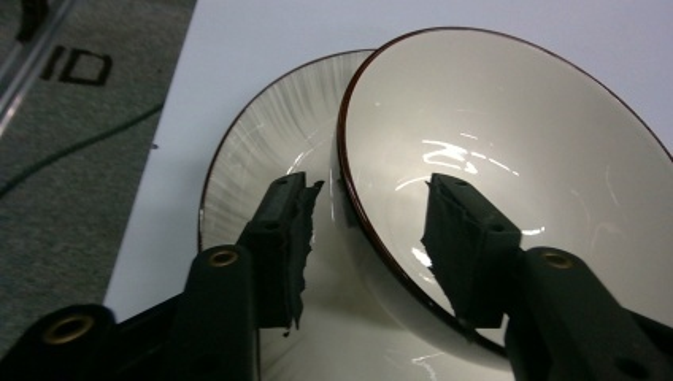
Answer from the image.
I want to know how far the white bowl at pixel x=510, y=159 is from the camera. Roughly is fine.
The depth is 0.17 m.
what depth is the plate at pixel x=256, y=151 at
Roughly is fine.
Looks like 0.14 m.
Distance, the plate at pixel x=256, y=151 to pixel x=586, y=211? Roughly is fine.
About 0.15 m, straight-line.
